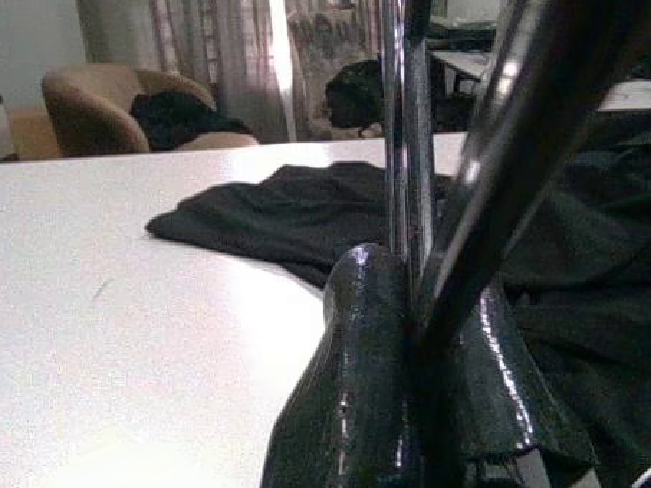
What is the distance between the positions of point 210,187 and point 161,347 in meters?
0.268

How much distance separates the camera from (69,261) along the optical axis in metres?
0.470

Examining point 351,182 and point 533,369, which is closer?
point 533,369

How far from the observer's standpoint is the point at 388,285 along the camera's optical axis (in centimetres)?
7.7

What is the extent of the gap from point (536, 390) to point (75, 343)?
339mm

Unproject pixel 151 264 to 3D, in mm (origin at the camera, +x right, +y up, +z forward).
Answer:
(-131, -15, 453)

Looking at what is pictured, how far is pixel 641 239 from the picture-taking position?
0.342 m

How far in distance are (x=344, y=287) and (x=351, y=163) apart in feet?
1.895

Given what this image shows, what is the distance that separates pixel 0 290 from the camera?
0.428 m

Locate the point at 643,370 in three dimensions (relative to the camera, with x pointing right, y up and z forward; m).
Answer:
(0.138, -0.055, 0.245)

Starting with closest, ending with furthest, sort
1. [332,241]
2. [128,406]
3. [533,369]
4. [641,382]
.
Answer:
[533,369], [641,382], [128,406], [332,241]

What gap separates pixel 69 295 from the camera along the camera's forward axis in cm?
41.4

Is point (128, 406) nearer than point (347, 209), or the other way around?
point (128, 406)

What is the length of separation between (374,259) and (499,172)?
0.022 m

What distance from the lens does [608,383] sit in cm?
24.9

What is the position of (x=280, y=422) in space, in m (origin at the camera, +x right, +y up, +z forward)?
(-0.005, -0.021, 0.070)

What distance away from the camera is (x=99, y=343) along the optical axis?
35.3 cm

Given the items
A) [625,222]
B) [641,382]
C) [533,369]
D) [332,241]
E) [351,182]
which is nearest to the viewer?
[533,369]

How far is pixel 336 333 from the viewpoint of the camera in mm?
72

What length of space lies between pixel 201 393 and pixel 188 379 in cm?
1.6

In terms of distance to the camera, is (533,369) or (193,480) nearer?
(533,369)

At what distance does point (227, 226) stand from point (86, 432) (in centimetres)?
24.7

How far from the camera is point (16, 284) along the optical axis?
0.437 m
